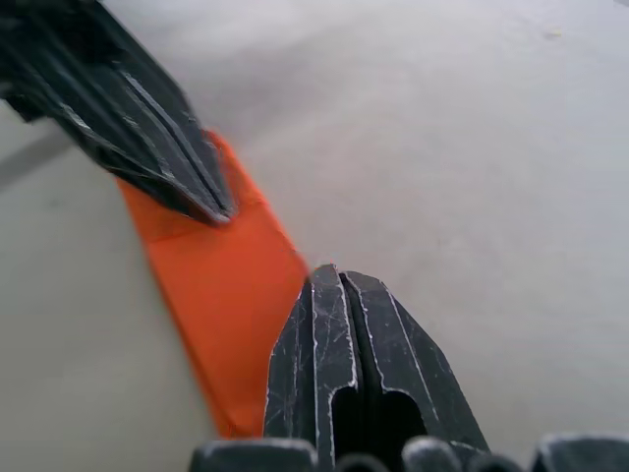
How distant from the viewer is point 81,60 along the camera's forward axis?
113 mm

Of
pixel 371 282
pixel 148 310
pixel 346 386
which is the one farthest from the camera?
pixel 148 310

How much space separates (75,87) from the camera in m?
0.11

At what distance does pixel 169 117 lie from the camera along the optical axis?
0.12 metres

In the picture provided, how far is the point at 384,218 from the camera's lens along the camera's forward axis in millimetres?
128

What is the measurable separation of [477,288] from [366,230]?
38 mm

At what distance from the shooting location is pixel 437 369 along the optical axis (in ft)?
0.21

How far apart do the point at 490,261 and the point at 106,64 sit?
0.13 metres

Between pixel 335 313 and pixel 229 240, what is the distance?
6.1 cm

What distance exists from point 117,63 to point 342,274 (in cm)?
9.3

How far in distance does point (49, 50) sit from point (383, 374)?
0.12 meters

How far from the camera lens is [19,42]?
0.10m

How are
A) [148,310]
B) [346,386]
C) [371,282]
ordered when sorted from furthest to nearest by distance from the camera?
[148,310] > [371,282] > [346,386]

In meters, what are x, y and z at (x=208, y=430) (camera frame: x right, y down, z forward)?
(-0.026, 0.048, 0.093)

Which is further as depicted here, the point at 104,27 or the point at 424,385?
the point at 104,27

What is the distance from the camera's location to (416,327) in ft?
0.23

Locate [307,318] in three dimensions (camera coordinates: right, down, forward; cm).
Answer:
(-0.1, 1.6, 7.2)

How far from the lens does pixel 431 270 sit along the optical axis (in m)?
0.12

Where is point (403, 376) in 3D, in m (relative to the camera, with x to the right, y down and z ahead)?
(0.014, 0.023, 0.061)

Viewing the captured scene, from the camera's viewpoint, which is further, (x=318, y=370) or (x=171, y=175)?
(x=171, y=175)

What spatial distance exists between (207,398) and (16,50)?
108 mm

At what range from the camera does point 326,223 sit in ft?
0.42

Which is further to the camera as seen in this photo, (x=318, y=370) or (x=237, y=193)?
(x=237, y=193)
